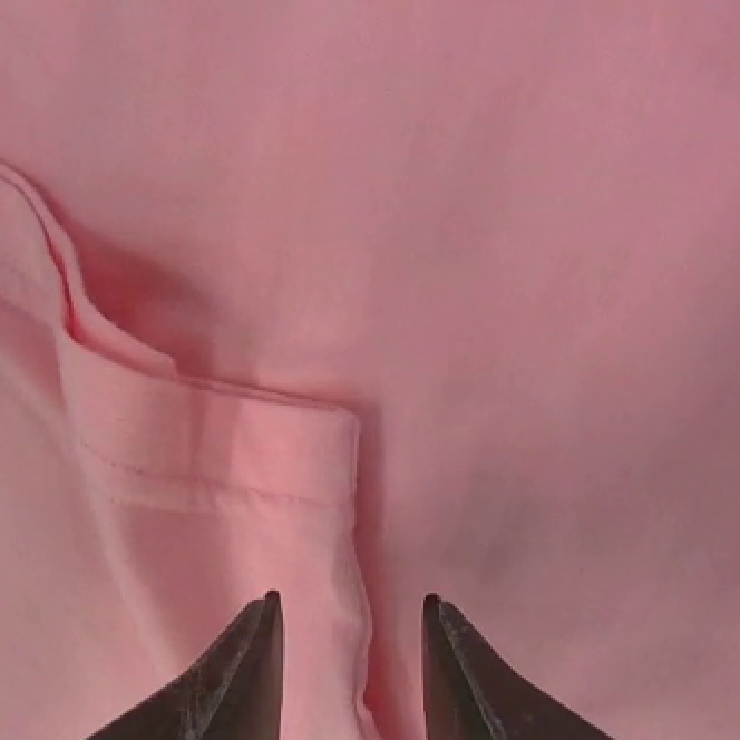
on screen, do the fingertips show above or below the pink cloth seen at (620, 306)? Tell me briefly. The fingertips appear below the pink cloth seen at (620, 306) in the picture.
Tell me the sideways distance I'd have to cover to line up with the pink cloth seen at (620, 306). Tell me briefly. My estimate is 0.044 meters to the right.
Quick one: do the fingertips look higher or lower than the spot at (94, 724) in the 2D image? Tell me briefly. The fingertips are higher in the 2D image.
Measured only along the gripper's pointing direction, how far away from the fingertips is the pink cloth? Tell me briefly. Around 0.033 meters to go.
